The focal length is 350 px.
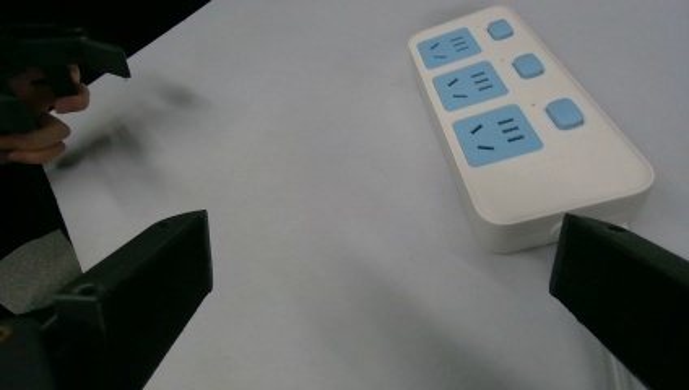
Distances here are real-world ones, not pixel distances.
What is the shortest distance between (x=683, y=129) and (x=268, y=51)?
1.103 feet

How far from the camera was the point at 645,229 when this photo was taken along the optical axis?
0.152 m

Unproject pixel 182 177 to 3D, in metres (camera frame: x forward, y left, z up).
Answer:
(0.289, 0.132, 0.014)

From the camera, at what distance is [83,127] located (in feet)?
1.355

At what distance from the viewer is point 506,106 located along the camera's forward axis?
18.0 cm

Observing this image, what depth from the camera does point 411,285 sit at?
0.566 ft

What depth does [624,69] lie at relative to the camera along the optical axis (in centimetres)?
20.6

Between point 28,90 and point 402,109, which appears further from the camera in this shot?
point 28,90

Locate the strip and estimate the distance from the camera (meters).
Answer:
(519,122), 0.172 meters

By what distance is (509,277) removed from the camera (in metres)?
0.159

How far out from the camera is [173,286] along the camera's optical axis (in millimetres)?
75

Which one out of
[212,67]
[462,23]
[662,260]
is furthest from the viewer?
[212,67]

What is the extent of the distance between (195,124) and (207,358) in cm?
22.2

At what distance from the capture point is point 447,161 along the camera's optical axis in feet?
0.683

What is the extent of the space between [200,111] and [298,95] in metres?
0.108

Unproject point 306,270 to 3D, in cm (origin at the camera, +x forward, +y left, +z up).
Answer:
(19.8, 2.1, -4.2)

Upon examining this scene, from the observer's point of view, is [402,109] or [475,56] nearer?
[475,56]

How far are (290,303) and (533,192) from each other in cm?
13.1
